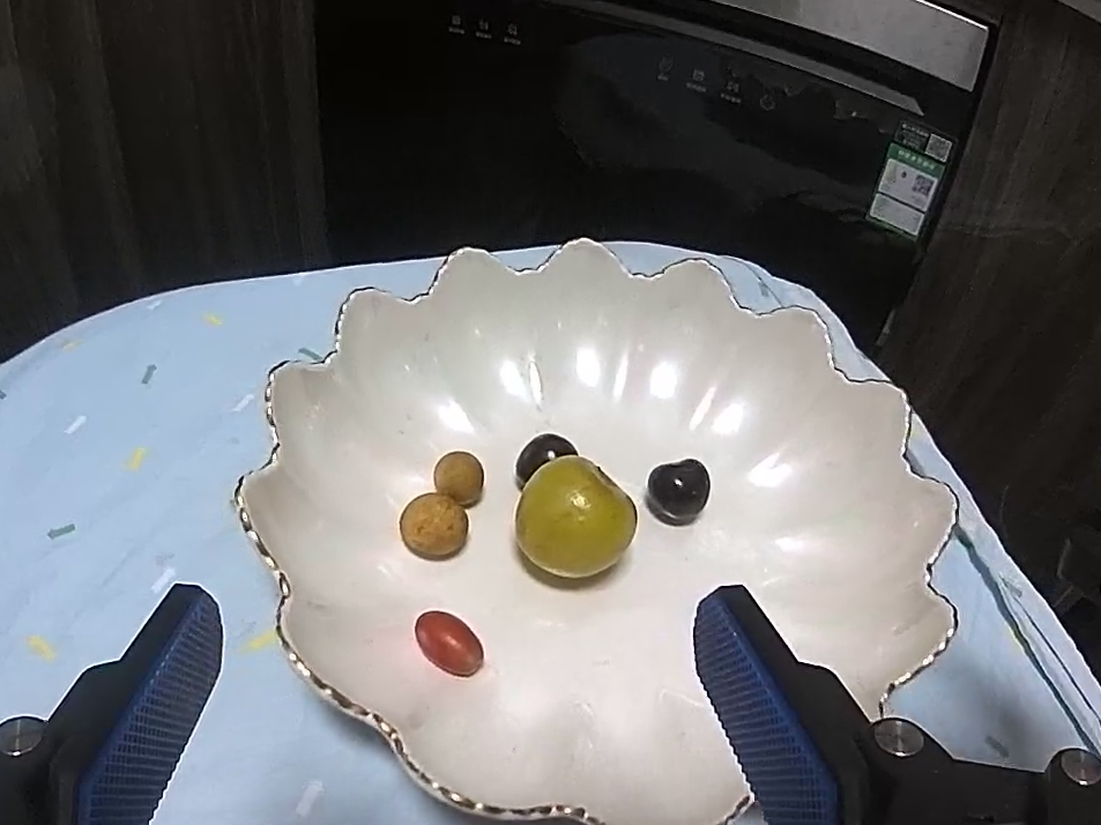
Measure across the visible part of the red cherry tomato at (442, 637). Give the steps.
True size ≈ 3.0 cm
Opposite edges: (420, 615), (476, 672)
Size in pixels = √((476 − 420)² + (672 − 615)²) = 80 px
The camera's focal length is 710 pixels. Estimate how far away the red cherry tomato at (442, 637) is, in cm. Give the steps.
Depth = focal length × true size ÷ size in pixels = 710 × 3.0 ÷ 80 = 26.6 cm
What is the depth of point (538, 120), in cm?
57.1
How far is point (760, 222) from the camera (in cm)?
51.1
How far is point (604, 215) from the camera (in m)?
0.59
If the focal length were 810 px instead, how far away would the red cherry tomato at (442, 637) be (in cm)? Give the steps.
Depth = focal length × true size ÷ size in pixels = 810 × 3.0 ÷ 80 = 30.4 cm
